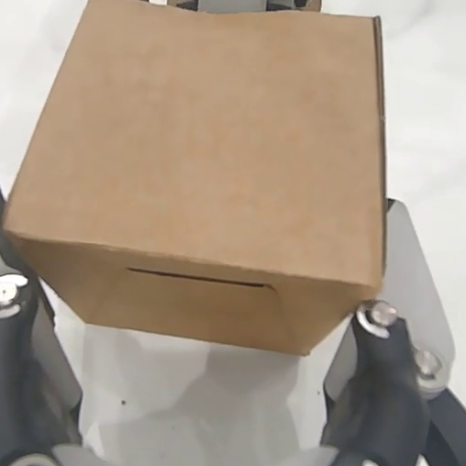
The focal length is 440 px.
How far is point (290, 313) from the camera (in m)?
0.108
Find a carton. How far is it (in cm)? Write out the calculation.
Location: (209, 173)
Edge pixels: (24, 157), (384, 190)
Size in the image = sqrt((384 - 24)^2 + (190 - 157)^2) = 362 px
Actual size ≈ 7.9 cm
Depth = focal length * actual size / size in the image = 440 * 7.9 / 362 = 9.6 cm
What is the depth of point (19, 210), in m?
0.092
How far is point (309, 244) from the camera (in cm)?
8.8
